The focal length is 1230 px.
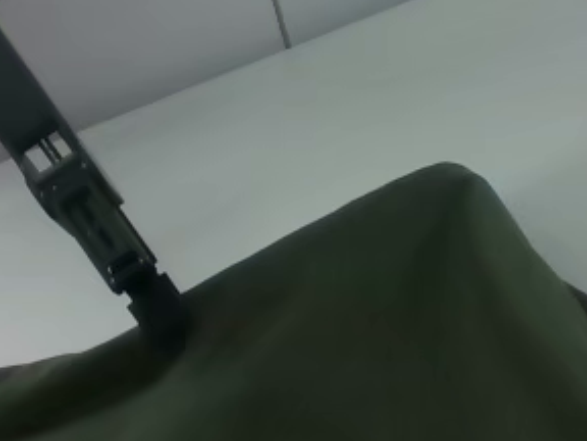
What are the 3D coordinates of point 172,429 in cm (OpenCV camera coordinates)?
(-4.6, 8.0, 47.4)

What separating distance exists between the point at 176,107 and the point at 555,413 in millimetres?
463

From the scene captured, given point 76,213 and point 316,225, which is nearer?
point 76,213

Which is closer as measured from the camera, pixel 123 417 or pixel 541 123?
pixel 123 417

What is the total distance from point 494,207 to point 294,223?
0.124 m

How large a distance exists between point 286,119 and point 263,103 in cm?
4.1

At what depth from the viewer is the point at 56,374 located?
0.526 meters

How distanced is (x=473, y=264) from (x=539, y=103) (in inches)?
7.62

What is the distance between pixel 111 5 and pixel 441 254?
402mm

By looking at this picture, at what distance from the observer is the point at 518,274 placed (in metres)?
0.492

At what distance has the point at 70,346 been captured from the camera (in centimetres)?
58.1

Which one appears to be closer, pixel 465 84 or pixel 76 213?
pixel 76 213

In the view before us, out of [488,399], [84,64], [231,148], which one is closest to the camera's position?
[488,399]

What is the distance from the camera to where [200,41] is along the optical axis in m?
0.867

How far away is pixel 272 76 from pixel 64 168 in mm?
403

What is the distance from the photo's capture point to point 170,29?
857 millimetres

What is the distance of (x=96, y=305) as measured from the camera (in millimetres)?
611

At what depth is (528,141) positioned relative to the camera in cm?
63.1

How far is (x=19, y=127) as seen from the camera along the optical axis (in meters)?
0.441

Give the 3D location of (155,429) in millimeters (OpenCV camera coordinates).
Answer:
(-53, 81, 478)

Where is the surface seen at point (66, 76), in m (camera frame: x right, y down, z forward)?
(-0.154, -0.098, 0.846)

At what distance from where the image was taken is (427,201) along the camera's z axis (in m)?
0.556

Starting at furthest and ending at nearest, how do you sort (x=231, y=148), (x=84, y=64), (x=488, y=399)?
(x=84, y=64) → (x=231, y=148) → (x=488, y=399)
